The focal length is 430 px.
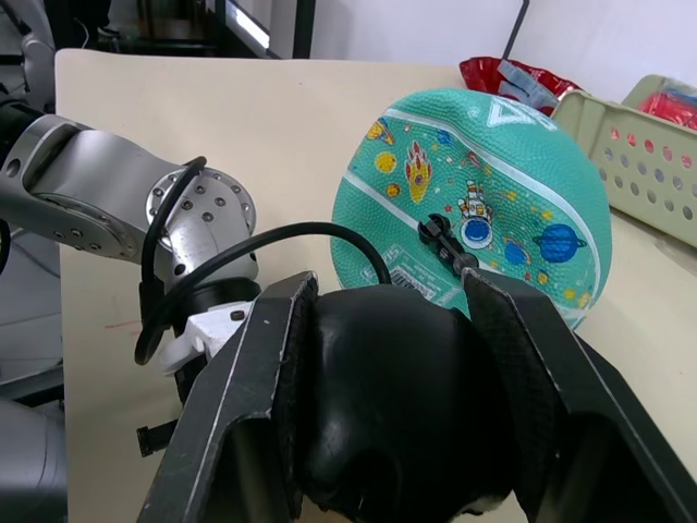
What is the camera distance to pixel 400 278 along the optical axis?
0.252m

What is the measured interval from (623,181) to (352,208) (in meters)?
0.345

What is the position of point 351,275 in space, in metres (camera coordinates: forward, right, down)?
(0.265, 0.001, 0.011)

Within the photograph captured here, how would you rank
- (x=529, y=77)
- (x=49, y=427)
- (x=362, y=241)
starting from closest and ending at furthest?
1. (x=362, y=241)
2. (x=49, y=427)
3. (x=529, y=77)

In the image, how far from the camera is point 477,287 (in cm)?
8.9

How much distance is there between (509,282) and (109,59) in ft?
2.299

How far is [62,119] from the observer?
0.224 metres

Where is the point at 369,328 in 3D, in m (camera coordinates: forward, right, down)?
(0.077, 0.004, 0.013)

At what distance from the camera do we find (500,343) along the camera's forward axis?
3.00 inches

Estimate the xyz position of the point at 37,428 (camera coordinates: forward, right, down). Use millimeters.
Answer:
(374, -279, 153)

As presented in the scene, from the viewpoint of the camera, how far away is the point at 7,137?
20.9 cm

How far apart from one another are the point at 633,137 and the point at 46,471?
636 mm

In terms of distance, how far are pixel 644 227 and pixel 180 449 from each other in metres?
0.533

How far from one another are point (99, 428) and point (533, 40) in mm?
995

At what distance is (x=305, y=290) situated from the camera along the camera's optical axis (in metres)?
0.087

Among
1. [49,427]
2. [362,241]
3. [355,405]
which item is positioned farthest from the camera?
[49,427]

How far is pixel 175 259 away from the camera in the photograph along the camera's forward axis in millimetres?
218

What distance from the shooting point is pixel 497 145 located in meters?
0.219

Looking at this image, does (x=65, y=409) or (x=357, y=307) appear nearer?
(x=357, y=307)

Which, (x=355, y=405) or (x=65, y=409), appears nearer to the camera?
(x=355, y=405)

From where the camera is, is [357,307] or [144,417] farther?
[144,417]

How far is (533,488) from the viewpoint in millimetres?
64

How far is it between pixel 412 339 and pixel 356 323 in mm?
10
